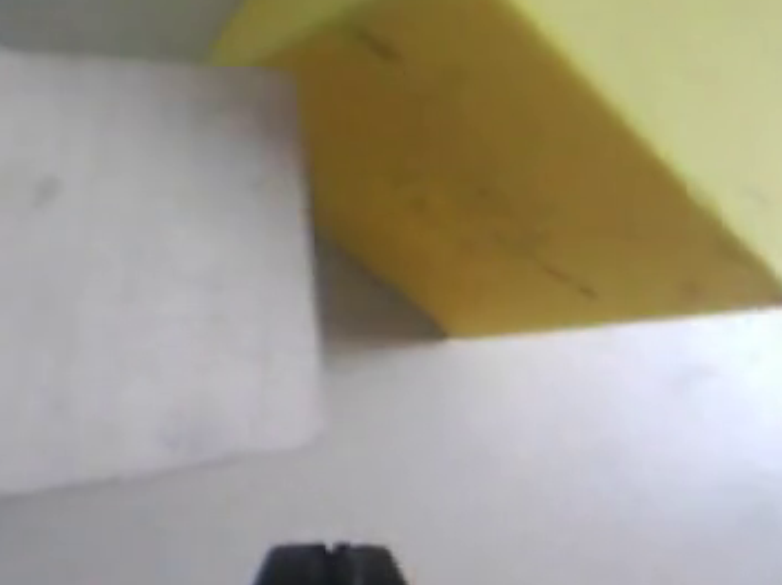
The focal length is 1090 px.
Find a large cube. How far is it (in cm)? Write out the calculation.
Location: (74, 262)
Opposite edges: (70, 59), (81, 480)
Span in the image = sqrt((81 - 70)^2 + (480 - 59)^2) = 421 px
True span ≈ 3.7 cm
Distance from the camera = focal length * true span / span in the image = 1090 * 3.7 / 421 = 9.6 cm
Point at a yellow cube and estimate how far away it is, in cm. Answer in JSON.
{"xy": [590, 74], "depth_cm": 10.6}
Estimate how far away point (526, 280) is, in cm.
14.4
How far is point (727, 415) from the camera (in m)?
0.210
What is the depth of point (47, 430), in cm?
9.3
